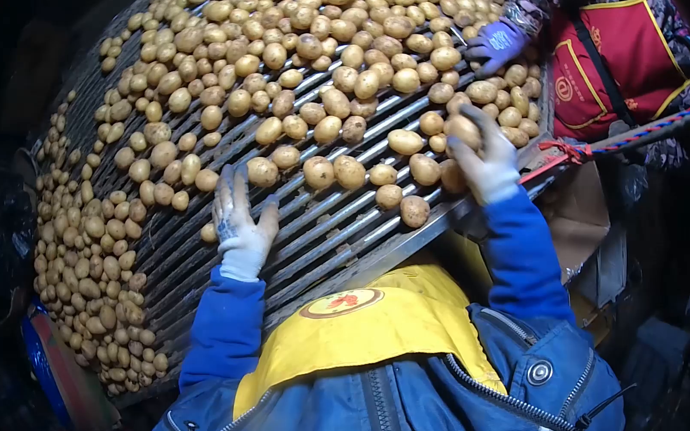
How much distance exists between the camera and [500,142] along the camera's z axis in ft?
0.92

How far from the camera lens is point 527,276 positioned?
26.4 centimetres

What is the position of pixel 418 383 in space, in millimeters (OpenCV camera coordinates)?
(46, 103, 134)

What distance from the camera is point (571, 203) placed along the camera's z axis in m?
0.59

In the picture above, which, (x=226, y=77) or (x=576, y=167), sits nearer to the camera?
(x=226, y=77)

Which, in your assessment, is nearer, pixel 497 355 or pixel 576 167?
pixel 497 355

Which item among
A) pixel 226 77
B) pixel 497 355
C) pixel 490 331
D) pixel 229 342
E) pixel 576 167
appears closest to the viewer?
pixel 497 355

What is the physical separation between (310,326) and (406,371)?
0.310 feet

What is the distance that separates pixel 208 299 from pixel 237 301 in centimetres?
4.8

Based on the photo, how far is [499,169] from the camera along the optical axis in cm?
28.1

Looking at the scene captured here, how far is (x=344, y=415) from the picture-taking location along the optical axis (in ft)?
0.42

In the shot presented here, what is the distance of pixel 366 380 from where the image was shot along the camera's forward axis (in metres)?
0.15

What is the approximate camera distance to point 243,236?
1.136 feet

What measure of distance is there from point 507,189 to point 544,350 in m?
0.21

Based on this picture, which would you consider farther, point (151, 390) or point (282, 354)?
point (151, 390)

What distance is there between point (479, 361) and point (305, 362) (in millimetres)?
132

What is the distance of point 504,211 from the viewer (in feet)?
0.93

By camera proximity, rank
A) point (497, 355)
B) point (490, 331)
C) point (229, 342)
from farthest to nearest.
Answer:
point (229, 342), point (490, 331), point (497, 355)

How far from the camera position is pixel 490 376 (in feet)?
0.48

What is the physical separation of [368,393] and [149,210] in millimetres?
570

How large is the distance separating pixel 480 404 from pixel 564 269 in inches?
23.31

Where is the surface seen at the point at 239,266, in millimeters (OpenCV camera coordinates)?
(-147, 71, 344)

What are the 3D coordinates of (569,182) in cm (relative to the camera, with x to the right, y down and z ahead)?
(64.6, -10.2, 55.1)
